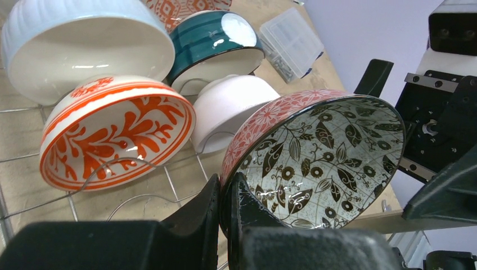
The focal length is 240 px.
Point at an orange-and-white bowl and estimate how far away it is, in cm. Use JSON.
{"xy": [123, 118], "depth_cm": 22.1}
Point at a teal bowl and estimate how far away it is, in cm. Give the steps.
Pixel: (217, 45)
Edges: (174, 62), (254, 30)
Apparent span = sqrt((254 - 174)^2 + (62 - 30)^2) = 86 px
True span: about 8.7 cm
Depth = focal length * true span / apparent span = 240 * 8.7 / 86 = 24.3 cm
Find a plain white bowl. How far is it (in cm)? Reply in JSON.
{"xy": [103, 26], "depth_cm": 17.2}
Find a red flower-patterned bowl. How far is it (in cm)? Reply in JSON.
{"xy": [315, 149], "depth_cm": 17.8}
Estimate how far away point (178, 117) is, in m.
0.219
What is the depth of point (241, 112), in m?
0.221
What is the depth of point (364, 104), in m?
0.136
